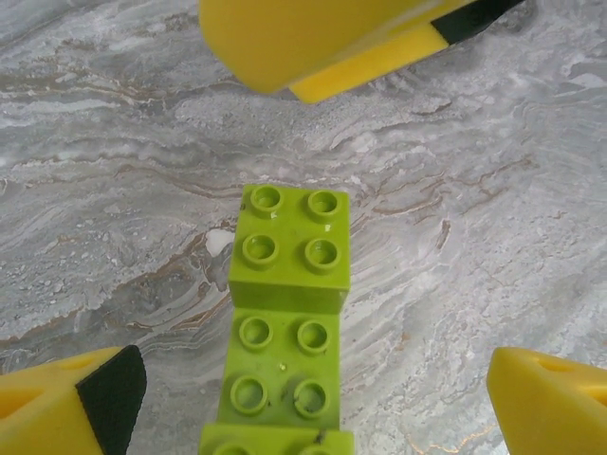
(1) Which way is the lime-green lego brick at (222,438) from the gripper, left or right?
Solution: left
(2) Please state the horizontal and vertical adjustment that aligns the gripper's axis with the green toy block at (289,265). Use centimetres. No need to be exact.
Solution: 1 centimeter left, 2 centimeters up
